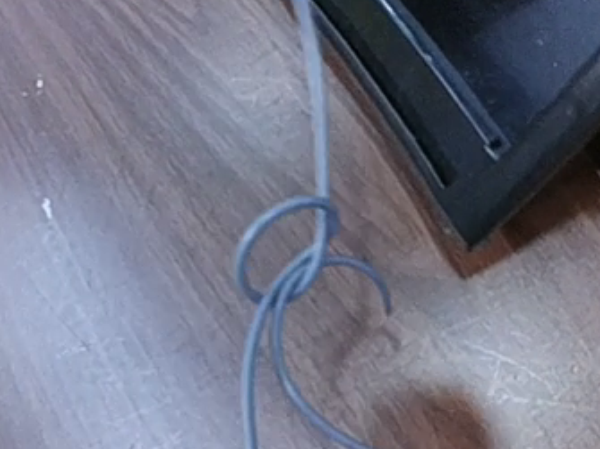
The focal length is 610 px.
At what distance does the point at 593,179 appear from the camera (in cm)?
17.0

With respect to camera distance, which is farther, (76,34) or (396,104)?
(76,34)

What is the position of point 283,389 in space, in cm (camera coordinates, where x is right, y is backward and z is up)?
(-0.5, -17.5, -4.9)

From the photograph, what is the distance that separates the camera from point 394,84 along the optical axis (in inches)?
6.18

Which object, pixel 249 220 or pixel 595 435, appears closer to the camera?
pixel 595 435

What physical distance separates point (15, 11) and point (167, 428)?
0.214 metres

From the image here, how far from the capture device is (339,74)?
0.204 m

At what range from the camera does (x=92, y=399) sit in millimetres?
190

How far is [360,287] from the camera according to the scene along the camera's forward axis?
0.179 meters

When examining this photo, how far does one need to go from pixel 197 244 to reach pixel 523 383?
0.111 metres

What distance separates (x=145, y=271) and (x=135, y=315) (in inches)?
0.61

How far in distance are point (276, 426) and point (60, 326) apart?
0.087 m

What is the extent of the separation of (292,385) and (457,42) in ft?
0.404

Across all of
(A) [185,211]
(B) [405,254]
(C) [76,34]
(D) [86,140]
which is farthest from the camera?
(C) [76,34]

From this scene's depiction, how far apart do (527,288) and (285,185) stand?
0.082 m

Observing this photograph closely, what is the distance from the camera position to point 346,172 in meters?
0.192

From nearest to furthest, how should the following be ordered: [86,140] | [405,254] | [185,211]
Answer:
[405,254], [185,211], [86,140]

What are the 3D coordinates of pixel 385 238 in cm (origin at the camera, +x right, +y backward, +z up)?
(2.6, -18.2, -0.4)

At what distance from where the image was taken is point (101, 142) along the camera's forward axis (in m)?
0.222

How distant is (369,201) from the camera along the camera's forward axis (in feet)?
0.614

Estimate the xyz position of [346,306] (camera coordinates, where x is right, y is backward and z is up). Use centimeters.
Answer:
(1.4, -17.8, -2.4)

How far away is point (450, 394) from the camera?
0.163 meters
